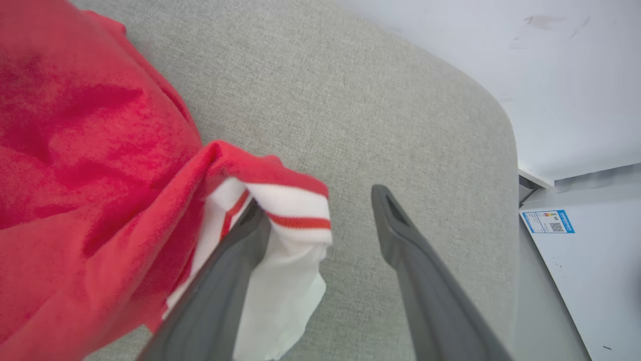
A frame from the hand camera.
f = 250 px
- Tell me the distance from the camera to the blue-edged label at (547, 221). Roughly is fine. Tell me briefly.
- 0.65 meters, roughly.
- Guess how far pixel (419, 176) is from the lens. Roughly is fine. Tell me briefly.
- It's about 0.22 meters away.
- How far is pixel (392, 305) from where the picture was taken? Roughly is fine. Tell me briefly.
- Somewhere near 0.18 meters.
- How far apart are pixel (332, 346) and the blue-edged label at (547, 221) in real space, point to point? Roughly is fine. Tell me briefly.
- 0.80 meters
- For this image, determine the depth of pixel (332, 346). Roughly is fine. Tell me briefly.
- 0.16 meters, roughly.
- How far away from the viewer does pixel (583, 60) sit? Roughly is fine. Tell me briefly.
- Looks like 0.38 meters.
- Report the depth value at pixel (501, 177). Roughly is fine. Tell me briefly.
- Its depth is about 0.27 meters.
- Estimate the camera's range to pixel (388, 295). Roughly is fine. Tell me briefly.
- Its depth is about 0.18 meters.
